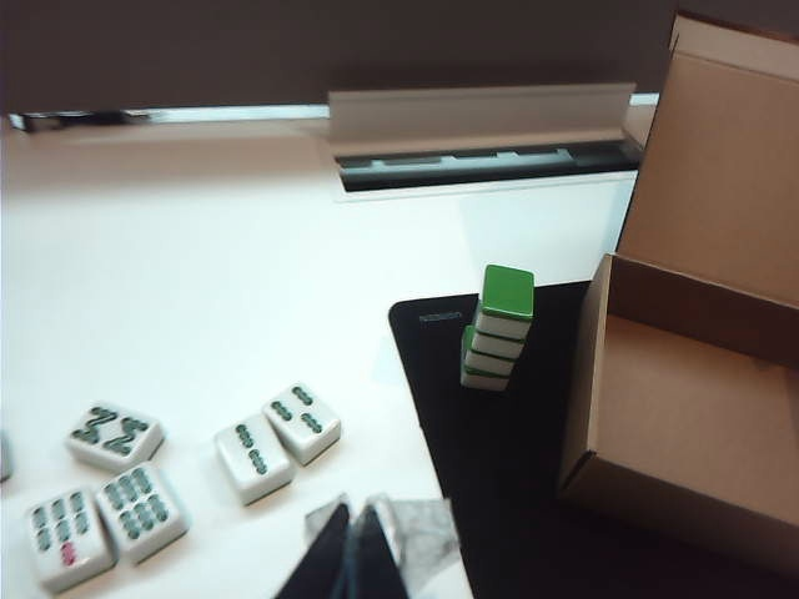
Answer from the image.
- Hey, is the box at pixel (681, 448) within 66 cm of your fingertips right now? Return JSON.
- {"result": true}
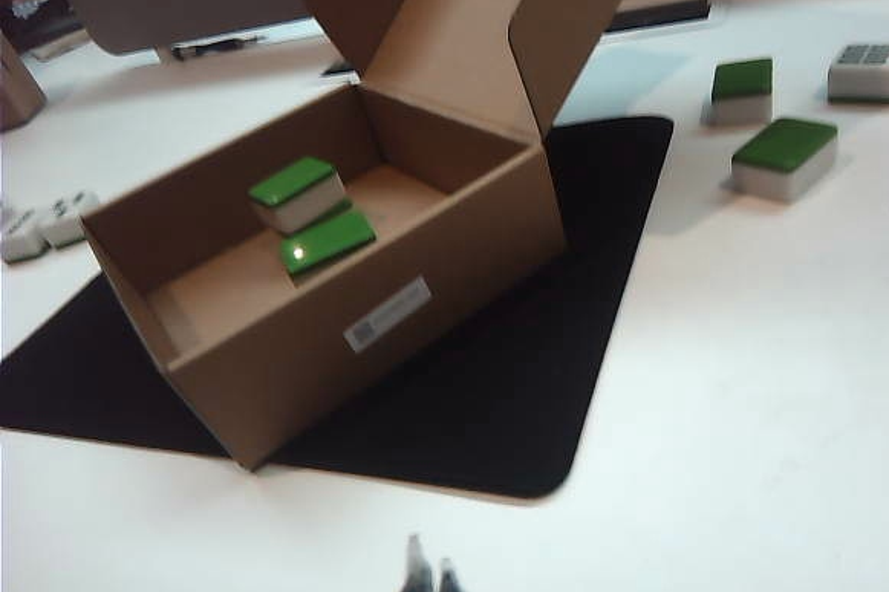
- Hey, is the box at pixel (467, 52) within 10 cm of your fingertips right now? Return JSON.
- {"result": false}
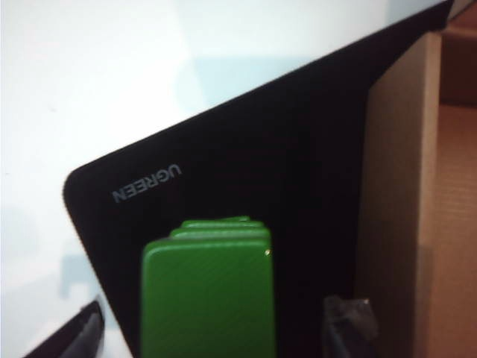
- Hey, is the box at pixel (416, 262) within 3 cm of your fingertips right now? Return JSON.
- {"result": false}
